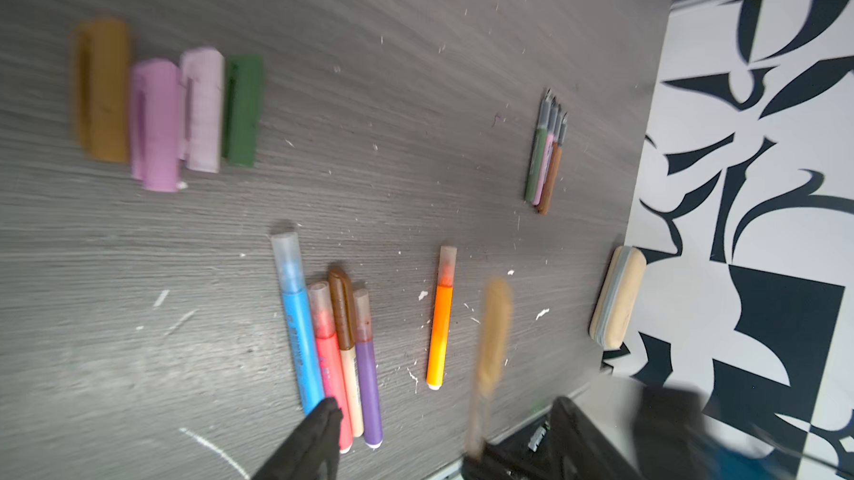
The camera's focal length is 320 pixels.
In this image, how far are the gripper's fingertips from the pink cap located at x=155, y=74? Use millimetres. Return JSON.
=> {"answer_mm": 191}
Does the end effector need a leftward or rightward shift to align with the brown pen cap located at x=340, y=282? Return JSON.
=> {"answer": "left"}
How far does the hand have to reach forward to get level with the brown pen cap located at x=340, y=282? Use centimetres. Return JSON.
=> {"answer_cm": 13.0}
